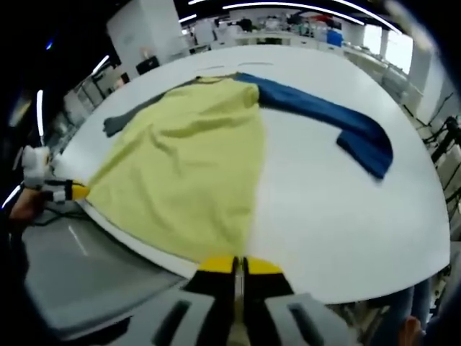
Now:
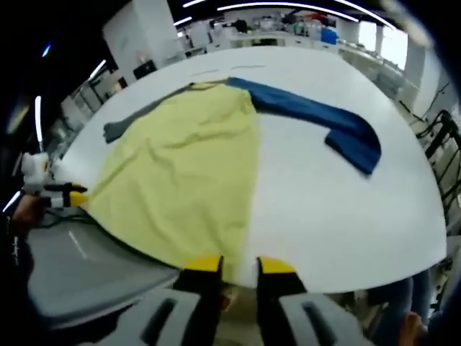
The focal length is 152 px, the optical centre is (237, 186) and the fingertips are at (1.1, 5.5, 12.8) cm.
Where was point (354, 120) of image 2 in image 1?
[366, 122]
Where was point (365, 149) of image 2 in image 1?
[376, 152]
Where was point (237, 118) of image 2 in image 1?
[244, 111]
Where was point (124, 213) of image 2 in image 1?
[125, 199]
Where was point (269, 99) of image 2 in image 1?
[279, 96]
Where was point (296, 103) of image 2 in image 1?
[308, 102]
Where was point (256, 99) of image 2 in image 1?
[266, 95]
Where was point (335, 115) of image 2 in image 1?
[347, 116]
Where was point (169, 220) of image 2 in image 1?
[171, 205]
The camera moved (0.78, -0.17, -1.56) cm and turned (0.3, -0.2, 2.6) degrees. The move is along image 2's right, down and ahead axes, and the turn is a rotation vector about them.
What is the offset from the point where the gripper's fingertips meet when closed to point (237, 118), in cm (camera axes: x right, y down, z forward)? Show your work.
Same point in image 1: (244, 111)
Lens distortion: small
Corrected for the turn = (244, 111) rotated by (-0.3, 0.2, -2.6) degrees = (241, 112)
Shift in y = 112 - 118 = -6 px, too small to triangulate
Depth ≈ 22.8 cm
Right of the camera ≈ 0.0 cm
Down from the camera ≈ -11.0 cm
Offset = (right, down, depth) - fingertips = (0.0, -11.0, 22.8) - (1.1, 5.5, 12.8) = (-1.1, -16.5, 10.0) cm
Is that point where the fingertips would close? no
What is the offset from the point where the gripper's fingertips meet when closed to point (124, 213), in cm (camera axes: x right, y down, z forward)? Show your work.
Same point in image 1: (125, 199)
Lens distortion: too large to triangulate
Depth ≈ 18.1 cm
Right of the camera ≈ -16.9 cm
Down from the camera ≈ 4.0 cm
Offset = (right, down, depth) - fingertips = (-16.9, 4.0, 18.1) - (1.1, 5.5, 12.8) = (-18.0, -1.5, 5.3) cm
Is that point where the fingertips would close? no
